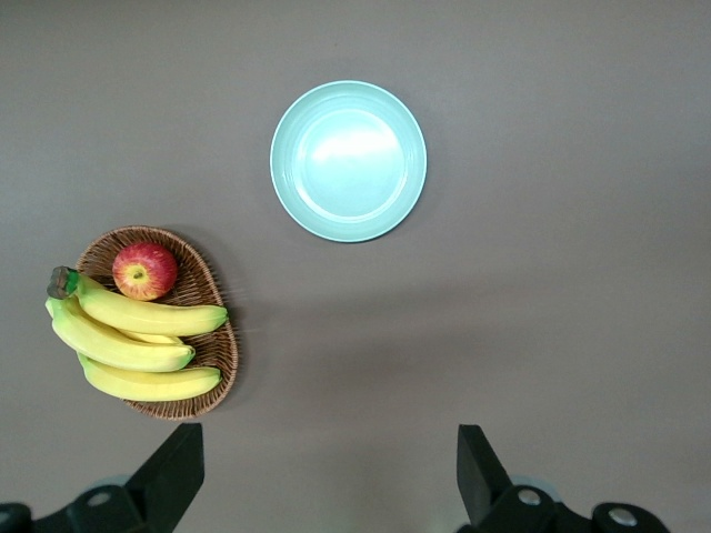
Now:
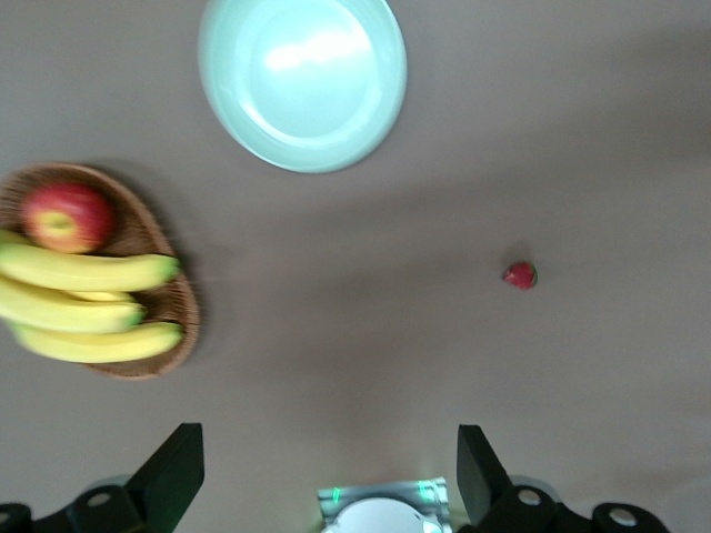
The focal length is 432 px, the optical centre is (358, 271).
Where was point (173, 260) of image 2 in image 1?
[224, 310]
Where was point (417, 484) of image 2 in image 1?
out of view
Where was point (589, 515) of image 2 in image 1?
on the gripper
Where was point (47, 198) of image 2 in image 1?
[131, 253]
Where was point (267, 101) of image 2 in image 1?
[314, 185]
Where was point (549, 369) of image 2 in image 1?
[553, 428]
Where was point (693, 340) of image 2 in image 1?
[686, 405]
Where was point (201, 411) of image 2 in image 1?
[229, 456]
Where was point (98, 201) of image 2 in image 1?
[168, 258]
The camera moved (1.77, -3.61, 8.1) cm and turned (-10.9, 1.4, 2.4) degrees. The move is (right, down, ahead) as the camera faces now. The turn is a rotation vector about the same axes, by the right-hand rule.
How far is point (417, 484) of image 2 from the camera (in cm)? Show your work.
Same point in image 1: out of view, so can't triangulate
Depth by eye: about 63.9 cm
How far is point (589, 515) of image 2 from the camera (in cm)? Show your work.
Same point in image 1: it moves with the camera, so can't triangulate
Depth by eye: about 62.6 cm
